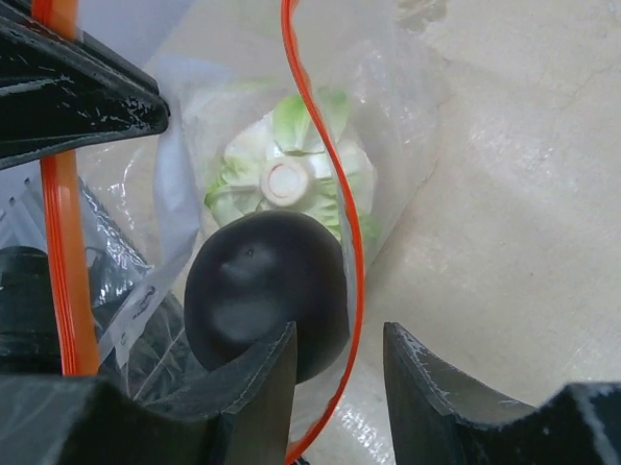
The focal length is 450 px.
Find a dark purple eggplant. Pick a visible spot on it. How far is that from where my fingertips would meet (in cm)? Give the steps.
Where the fingertips would meet: pixel (335, 332), depth ≈ 14.6 cm
Dark purple eggplant: pixel (263, 293), depth ≈ 16.6 cm
Forward = object depth - fingertip depth = 16.6 - 14.6 = 2.0 cm
Right of the fingertips ≈ -2.7 cm
Down from the fingertips ≈ -0.9 cm
Total distance = sqrt(forward^2 + right^2 + down^2) = sqrt(2.0^2 + (-2.7)^2 + (-0.9)^2) = 3.5 cm
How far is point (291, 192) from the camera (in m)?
0.275
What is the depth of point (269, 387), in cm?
9.5
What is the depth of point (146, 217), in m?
0.442
